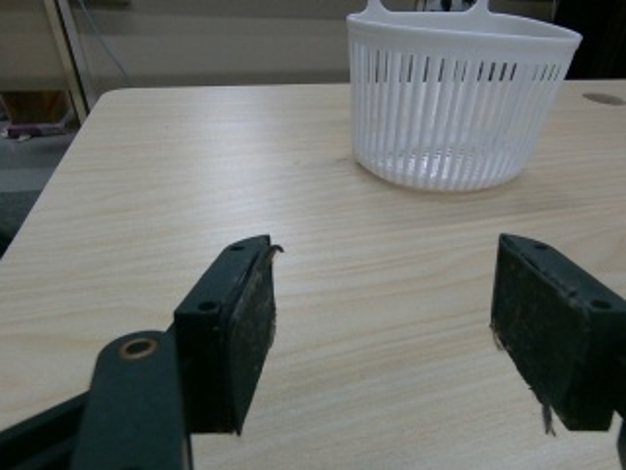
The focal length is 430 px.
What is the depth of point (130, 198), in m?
0.246
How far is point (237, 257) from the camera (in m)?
0.088
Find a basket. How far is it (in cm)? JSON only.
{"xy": [460, 93], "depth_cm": 23.5}
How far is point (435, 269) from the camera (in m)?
0.212
